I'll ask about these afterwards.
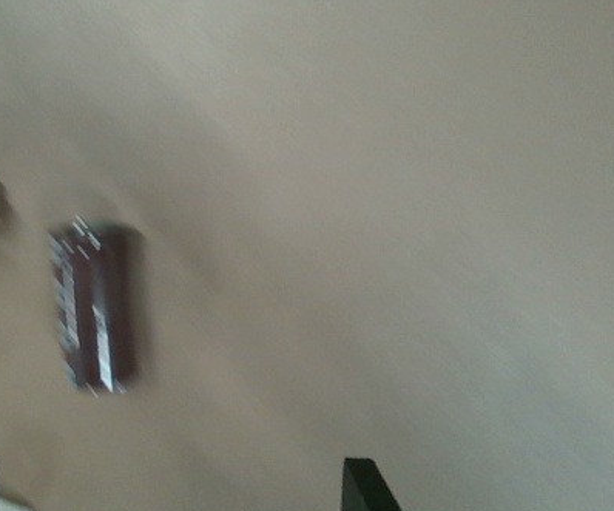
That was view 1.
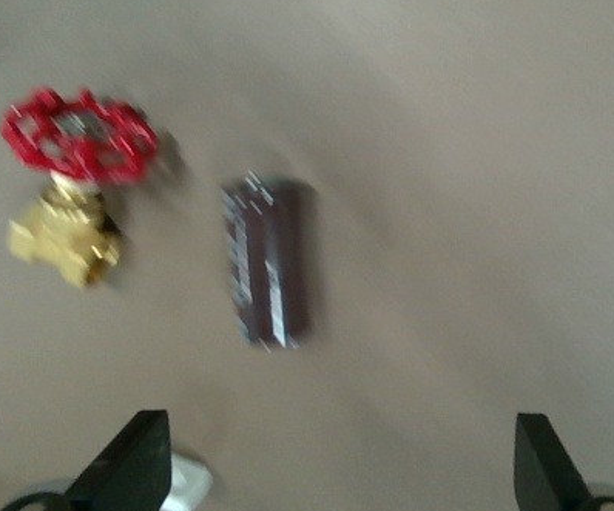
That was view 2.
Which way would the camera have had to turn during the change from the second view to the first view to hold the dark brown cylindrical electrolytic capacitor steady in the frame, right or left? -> left
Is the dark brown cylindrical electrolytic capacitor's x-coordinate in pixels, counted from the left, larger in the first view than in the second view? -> no
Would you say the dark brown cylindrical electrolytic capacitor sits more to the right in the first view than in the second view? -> no
